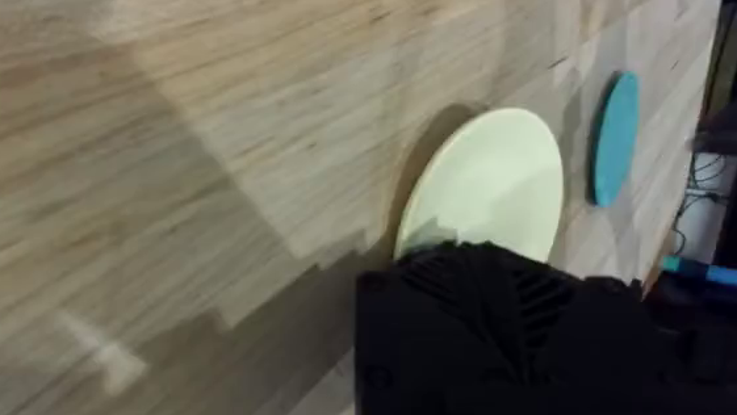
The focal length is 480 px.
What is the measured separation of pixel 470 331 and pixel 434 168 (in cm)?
7.0

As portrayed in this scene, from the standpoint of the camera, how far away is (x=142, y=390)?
0.376ft

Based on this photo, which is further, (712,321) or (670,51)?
(712,321)

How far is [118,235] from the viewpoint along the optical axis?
10.3 cm

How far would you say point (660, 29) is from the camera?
19.48 inches

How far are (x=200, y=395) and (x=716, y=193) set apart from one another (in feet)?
8.711

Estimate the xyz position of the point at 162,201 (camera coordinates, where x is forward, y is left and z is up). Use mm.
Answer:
(110, 48, 1)

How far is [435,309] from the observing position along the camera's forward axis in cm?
15.1

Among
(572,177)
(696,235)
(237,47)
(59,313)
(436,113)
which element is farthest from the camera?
(696,235)

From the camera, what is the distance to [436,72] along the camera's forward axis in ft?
0.631

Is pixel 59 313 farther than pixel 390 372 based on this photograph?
No

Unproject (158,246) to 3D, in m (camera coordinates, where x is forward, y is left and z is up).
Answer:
(0.111, 0.050, -0.009)

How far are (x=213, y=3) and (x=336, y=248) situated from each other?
85mm

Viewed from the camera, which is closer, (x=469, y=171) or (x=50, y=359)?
(x=50, y=359)

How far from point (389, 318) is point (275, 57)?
82 millimetres

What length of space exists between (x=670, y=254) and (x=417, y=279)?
2.571m

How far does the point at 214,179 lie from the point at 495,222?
0.132m

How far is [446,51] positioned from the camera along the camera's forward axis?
0.638 ft

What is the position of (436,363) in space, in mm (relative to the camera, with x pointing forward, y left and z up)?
(131, -19, -43)

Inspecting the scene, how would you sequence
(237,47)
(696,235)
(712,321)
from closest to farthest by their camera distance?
(237,47), (712,321), (696,235)

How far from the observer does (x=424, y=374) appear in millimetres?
128

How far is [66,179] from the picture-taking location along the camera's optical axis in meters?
0.093

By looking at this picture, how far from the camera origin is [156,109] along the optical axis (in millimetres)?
105
